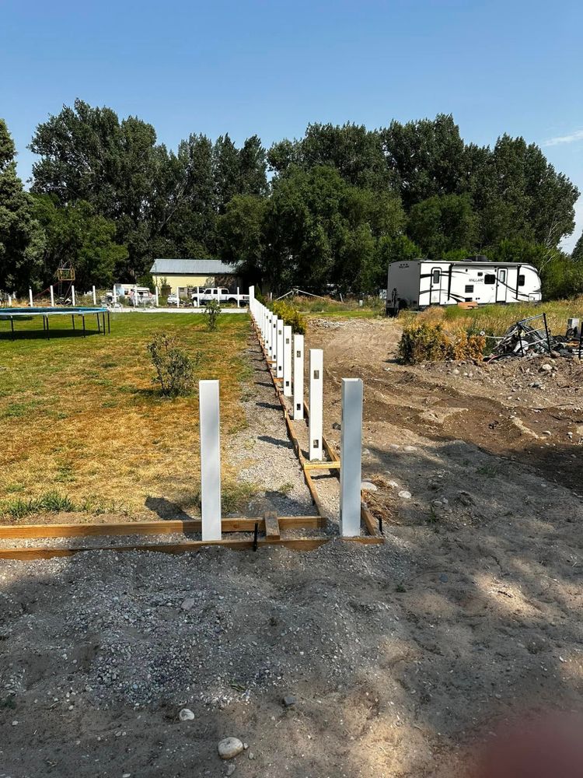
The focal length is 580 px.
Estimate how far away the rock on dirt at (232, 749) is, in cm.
233.8
